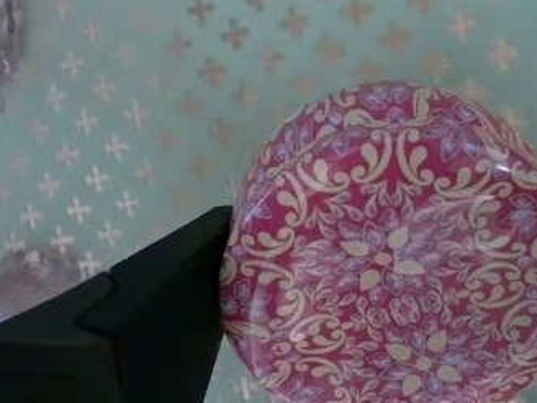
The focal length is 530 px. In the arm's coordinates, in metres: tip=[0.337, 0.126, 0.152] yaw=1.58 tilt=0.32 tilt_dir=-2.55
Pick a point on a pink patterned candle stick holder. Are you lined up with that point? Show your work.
Pink patterned candle stick holder: at (405, 248)
Going straight down, the gripper lands at: (391, 232)
Error right in the picture: about 0.005 m
Error up in the picture: about 0.004 m
Picture right, in the arm's axes = (cos(yaw), sin(yaw)) = (cos(1.58), sin(1.58)) = (-0.009, 1.000)
Picture up, in the arm's axes = (-sin(yaw), cos(yaw)) = (-1.000, -0.009)
Move = error right * picture right + error up * picture up = 0.005 * (-0.009, 1.000) + 0.004 * (-1.000, -0.009) = (-0.004, 0.005) m
Goal = tip + move = (0.337, 0.126) + (-0.004, 0.005) = (0.333, 0.131) m
Length of the move = sqrt((-0.004)^2 + 0.005^2) = 0.006 m
Lined up (within 0.02 m)? 0.006 < 0.02, so yes
